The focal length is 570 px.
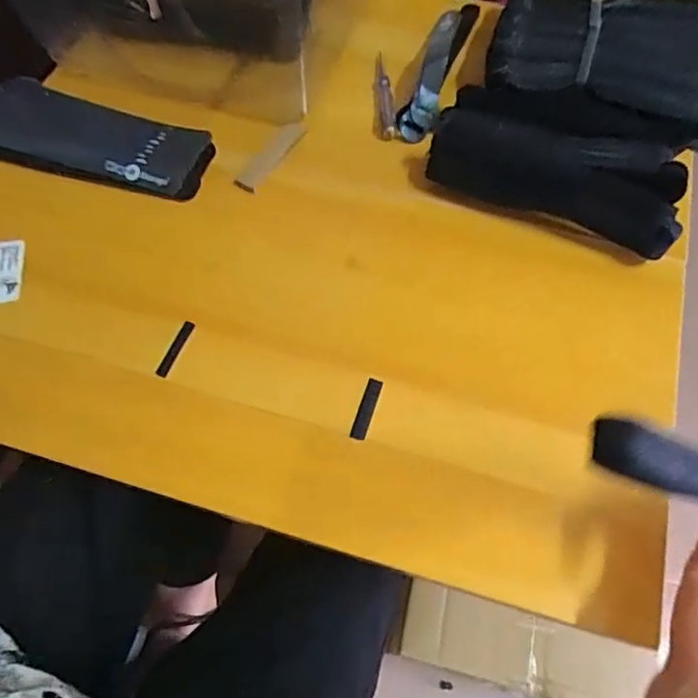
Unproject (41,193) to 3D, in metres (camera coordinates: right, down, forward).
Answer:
(-0.256, -0.128, 0.493)

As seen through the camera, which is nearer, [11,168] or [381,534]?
[381,534]

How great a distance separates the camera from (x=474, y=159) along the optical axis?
478mm

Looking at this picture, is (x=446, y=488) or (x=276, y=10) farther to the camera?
(x=276, y=10)

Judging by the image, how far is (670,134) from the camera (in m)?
0.473

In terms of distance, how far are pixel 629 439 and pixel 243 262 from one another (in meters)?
0.335

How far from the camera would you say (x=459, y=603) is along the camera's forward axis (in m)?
0.614

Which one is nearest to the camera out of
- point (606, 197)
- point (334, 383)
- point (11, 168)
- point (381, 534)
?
point (381, 534)

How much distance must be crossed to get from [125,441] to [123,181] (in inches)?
9.02

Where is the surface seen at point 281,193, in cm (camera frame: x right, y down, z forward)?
(-5.6, -12.9, 48.5)

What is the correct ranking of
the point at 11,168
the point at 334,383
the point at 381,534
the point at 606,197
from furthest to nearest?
the point at 11,168 → the point at 606,197 → the point at 334,383 → the point at 381,534

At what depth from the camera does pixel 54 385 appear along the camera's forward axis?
1.316 feet

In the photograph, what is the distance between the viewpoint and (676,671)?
27.0cm

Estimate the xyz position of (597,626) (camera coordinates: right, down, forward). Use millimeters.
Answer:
(151, 169, 330)

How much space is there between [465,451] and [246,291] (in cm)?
20.2

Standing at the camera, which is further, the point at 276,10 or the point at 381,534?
the point at 276,10

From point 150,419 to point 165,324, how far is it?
0.075 meters

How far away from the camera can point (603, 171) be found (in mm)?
449

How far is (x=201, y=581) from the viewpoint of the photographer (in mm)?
565

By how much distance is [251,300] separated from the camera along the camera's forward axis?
0.436 meters

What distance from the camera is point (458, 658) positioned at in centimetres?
59.9

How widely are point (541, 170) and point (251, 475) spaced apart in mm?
320

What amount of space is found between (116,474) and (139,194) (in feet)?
0.795
